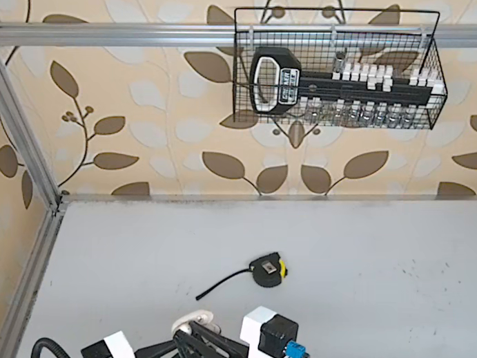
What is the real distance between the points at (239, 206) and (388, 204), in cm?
35.9
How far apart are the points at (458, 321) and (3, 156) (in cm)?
100.3
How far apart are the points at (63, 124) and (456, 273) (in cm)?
91.1
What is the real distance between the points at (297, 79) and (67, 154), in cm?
60.4
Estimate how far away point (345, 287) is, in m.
1.065
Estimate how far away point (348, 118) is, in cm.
89.5
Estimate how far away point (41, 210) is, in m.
1.260
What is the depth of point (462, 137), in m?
1.124
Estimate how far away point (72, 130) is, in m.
1.112
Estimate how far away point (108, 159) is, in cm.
118.8
